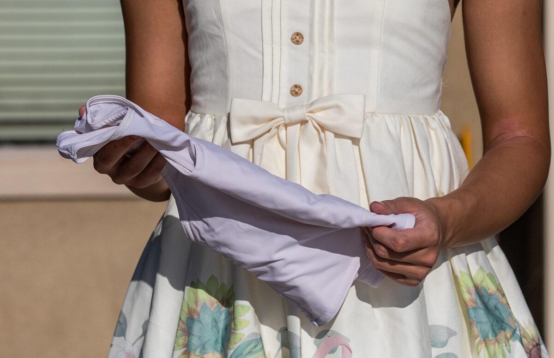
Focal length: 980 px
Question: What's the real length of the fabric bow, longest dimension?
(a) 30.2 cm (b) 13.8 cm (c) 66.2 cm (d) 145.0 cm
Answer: b

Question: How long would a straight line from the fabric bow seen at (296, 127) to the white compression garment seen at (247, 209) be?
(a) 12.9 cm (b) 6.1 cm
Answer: a

